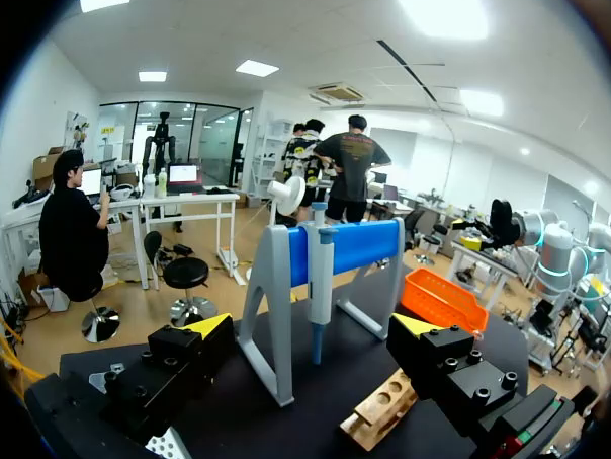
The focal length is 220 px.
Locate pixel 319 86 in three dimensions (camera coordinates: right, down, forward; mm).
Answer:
(248, -2773, 3498)

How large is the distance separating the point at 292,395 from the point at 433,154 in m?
5.678

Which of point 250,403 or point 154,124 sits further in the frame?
point 154,124

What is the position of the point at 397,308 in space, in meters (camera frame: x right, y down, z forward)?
(0.267, 0.229, 0.558)

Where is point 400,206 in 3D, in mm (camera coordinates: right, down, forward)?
(1216, -309, 2577)

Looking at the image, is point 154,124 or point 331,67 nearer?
point 331,67

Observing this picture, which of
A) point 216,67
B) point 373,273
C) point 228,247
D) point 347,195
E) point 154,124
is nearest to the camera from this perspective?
point 373,273

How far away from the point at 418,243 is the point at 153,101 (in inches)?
264.37

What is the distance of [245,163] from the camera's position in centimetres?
469.4

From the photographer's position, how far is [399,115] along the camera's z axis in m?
3.778

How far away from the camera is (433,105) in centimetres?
283.3

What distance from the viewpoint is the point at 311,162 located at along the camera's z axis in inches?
94.52

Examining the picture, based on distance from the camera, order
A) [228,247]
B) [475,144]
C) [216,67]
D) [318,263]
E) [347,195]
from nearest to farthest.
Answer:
[318,263]
[347,195]
[228,247]
[216,67]
[475,144]

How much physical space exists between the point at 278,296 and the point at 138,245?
1617mm

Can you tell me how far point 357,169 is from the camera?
2071mm

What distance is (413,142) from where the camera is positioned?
4811 mm

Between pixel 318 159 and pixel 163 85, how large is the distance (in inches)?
166.75

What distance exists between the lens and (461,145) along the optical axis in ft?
12.457

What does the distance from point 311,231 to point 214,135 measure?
5882 mm

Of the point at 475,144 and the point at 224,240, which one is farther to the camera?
the point at 475,144

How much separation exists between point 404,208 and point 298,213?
4.311 ft

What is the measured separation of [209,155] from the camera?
5106 millimetres

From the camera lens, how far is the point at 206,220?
314.8 cm
